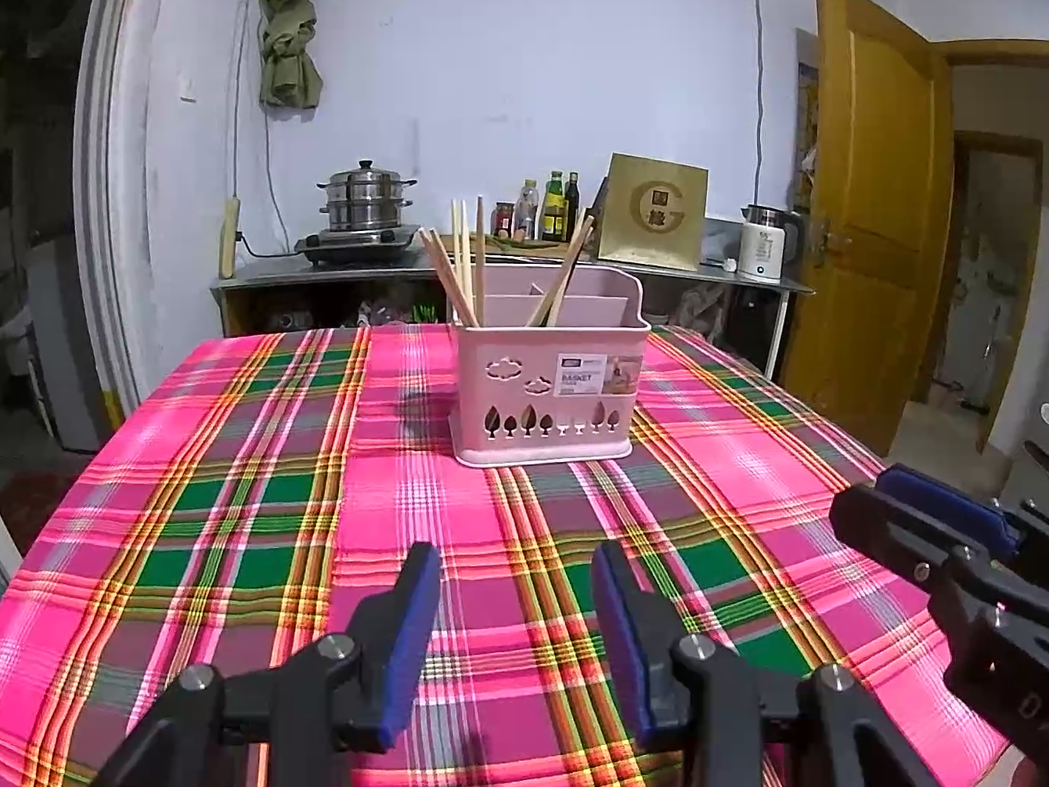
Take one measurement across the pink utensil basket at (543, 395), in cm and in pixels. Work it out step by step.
True size: about 14.0 cm
Edge pixels: (457, 364), (641, 369)
Apparent size = sqrt((641 - 457)^2 + (369 - 364)^2) = 184 px
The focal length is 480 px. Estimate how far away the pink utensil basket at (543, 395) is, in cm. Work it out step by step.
Depth = focal length * true size / apparent size = 480 * 14.0 / 184 = 36.5 cm
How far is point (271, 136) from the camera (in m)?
1.377
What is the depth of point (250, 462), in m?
0.353
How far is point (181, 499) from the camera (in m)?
0.301
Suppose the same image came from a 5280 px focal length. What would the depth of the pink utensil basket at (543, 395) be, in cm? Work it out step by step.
Depth = focal length * true size / apparent size = 5280 * 14.0 / 184 = 401.7 cm
